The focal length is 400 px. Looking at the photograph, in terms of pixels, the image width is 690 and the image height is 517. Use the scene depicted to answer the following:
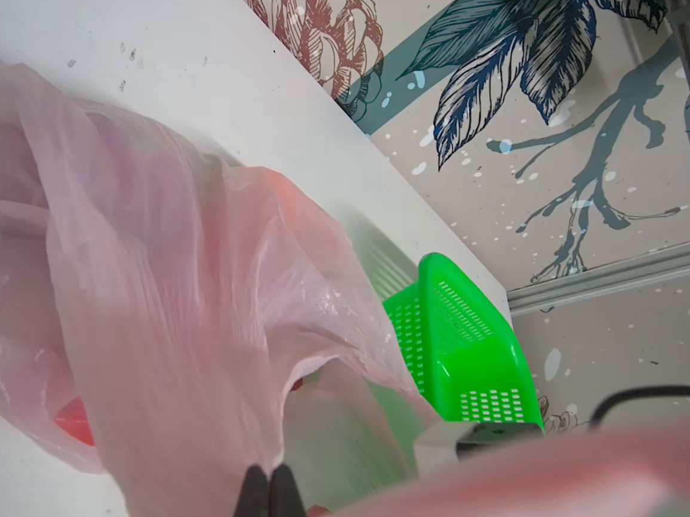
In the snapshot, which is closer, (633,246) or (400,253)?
(400,253)

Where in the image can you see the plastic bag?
(129, 277)

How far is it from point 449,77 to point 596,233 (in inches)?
17.95

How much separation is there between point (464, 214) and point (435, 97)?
0.263m

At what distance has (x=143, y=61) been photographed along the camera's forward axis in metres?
0.326

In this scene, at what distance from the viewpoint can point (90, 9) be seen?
296mm

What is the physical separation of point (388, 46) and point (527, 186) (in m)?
0.365

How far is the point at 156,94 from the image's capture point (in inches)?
12.86

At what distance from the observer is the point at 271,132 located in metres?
0.452

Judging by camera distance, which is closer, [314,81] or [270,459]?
[270,459]

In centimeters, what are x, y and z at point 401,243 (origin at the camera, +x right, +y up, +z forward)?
(7.8, 2.2, 64.2)

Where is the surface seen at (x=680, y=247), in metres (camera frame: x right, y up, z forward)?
(0.606, 0.020, 0.887)

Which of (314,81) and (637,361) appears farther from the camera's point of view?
(637,361)

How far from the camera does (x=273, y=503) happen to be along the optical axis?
0.079 metres

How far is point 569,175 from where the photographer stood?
0.767 meters

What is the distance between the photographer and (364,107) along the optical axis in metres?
0.645

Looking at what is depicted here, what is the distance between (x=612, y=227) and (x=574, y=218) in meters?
0.073

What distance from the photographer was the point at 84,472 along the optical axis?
0.659ft
